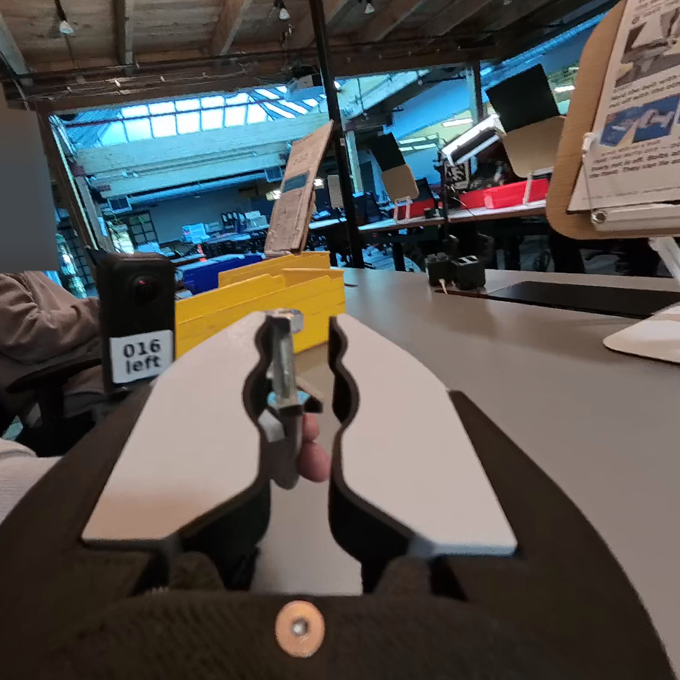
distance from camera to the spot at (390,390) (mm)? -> Somewhere near 97 mm.
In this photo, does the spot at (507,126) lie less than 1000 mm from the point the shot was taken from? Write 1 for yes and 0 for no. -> 0
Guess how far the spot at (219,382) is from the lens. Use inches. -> That's 3.7 in.
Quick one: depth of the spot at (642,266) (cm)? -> Close to 185.1 cm.
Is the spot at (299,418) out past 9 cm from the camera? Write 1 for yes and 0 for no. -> 1
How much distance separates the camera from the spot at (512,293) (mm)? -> About 728 mm from the camera.
